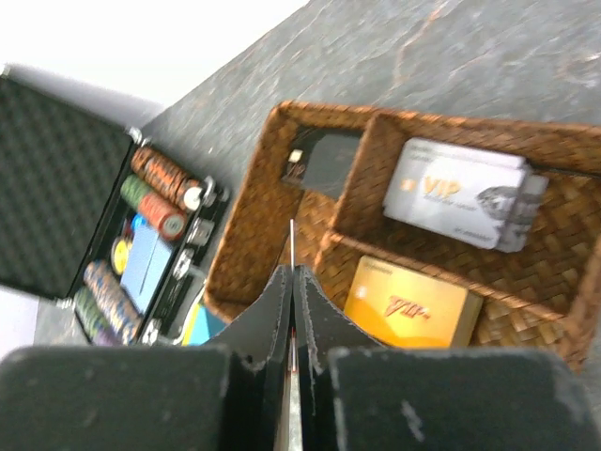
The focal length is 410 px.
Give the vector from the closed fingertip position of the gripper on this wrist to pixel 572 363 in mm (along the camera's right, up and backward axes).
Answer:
(135, -49, -47)

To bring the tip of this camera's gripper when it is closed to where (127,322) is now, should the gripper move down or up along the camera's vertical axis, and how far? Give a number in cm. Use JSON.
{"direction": "down", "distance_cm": 10.4}

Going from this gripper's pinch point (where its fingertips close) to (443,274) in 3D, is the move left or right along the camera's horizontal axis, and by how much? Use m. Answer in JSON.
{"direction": "right", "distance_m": 0.082}

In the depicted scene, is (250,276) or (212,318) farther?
(212,318)

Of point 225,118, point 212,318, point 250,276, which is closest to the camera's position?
point 250,276

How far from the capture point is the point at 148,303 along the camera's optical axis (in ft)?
1.581

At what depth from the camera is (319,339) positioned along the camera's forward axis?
0.080 meters

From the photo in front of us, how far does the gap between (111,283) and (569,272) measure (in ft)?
1.772

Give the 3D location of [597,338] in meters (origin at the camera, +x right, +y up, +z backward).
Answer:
(0.177, -0.067, -0.239)

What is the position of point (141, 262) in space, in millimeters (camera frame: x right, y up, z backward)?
(-213, -50, -541)

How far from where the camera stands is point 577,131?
0.668 ft

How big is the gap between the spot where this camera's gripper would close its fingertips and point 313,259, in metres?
0.239

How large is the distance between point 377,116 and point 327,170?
7.4cm

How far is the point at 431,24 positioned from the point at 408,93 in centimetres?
6.5

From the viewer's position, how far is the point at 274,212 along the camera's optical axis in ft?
1.286

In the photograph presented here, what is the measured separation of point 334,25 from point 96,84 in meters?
0.364

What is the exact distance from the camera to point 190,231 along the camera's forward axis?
466 millimetres

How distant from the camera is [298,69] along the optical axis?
464 mm

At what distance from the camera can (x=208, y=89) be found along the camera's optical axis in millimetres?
580

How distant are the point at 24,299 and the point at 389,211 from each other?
872mm

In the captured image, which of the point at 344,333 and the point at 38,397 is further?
the point at 344,333

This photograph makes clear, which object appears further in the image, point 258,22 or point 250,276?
point 258,22

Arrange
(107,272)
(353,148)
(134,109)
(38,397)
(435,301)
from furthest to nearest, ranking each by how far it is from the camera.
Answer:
(134,109) → (107,272) → (353,148) → (435,301) → (38,397)

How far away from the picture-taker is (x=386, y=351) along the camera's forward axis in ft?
0.109

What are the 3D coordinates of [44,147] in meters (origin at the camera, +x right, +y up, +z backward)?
(-0.368, 0.112, -0.577)

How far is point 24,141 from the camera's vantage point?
56.7 centimetres

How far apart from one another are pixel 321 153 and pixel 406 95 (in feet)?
0.309
